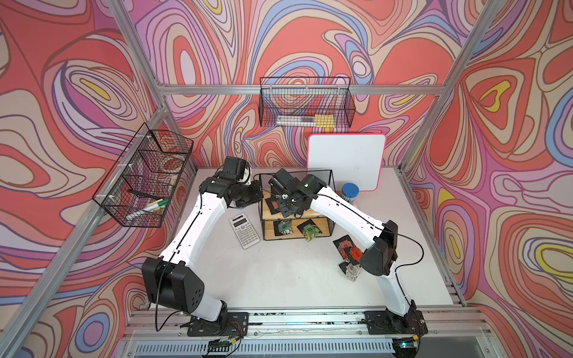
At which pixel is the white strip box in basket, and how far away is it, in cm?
(282, 121), 83.6 cm
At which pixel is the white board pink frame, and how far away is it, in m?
(359, 160), 0.998 m
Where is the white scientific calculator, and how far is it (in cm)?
(243, 229), 97.1 cm
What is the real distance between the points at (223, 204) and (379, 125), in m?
0.87
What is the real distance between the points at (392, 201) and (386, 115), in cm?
41.5
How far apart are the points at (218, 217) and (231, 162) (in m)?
0.17
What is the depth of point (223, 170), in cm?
61.5
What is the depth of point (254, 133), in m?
1.10
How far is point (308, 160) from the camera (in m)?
0.98
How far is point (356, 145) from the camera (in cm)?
96.3
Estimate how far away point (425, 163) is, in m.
1.07
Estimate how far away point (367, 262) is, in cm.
53.8
